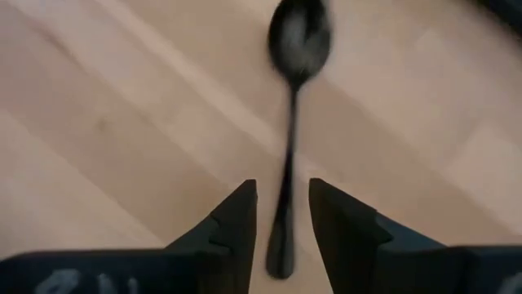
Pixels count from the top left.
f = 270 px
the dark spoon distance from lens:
161 mm
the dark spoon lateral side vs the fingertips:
right
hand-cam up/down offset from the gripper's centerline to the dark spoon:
up: 69 mm
